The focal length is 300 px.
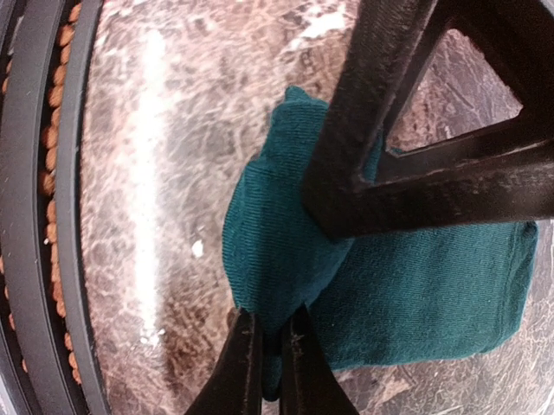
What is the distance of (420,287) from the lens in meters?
0.102

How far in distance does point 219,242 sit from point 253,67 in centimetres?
5.9

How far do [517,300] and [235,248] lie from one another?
0.144 m

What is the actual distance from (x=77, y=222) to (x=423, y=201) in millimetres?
102

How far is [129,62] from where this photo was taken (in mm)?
85

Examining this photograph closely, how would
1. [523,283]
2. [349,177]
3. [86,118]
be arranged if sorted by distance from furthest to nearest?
1. [523,283]
2. [86,118]
3. [349,177]

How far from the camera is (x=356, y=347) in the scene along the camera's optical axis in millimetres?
99

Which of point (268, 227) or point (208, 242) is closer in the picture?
point (268, 227)

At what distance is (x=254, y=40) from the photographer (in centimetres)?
9.0

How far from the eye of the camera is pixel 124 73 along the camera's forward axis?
85 millimetres

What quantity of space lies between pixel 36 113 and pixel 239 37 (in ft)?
0.258

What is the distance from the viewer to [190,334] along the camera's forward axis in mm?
96

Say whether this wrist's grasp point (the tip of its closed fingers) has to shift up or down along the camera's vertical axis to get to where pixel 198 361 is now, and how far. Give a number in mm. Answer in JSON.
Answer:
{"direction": "down", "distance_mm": 26}

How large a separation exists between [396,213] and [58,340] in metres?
0.126

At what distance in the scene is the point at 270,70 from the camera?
0.300 ft

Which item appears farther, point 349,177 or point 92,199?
point 92,199

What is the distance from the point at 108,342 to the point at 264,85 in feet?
0.353

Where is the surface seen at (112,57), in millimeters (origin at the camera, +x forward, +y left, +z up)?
(84, 54, 52)

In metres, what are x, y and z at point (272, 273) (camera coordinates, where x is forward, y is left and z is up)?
(0.072, -0.001, -0.016)

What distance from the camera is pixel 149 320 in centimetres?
9.3

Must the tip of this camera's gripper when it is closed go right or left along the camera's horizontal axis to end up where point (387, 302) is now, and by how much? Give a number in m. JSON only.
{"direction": "right", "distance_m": 0.043}

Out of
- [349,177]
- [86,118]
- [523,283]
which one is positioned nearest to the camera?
[349,177]

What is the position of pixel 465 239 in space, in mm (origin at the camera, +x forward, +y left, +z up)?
(103, -80, -13)

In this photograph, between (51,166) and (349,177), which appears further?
(51,166)

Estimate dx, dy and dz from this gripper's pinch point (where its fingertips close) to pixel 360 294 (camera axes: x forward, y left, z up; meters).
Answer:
(0.018, -0.031, 0.000)

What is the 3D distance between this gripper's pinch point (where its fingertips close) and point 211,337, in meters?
0.031

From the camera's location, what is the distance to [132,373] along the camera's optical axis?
0.094 m
